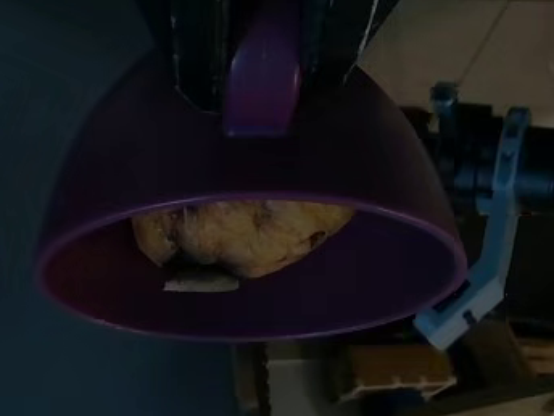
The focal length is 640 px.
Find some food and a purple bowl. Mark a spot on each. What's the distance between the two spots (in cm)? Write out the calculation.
Food: pixel (245, 237), depth ≈ 15.8 cm
Purple bowl: pixel (144, 155), depth ≈ 10.0 cm
Difference in the image plane ≈ 2.7 cm
Depth difference = 15.8 - 10.0 = 5.8 cm
Total distance = sqrt(difference in the image plane^2 + depth difference^2) = sqrt(2.7^2 + 5.8^2) = 6.4 cm
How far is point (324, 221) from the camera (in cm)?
15.1
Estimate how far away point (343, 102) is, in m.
0.104
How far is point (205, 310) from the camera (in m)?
0.169
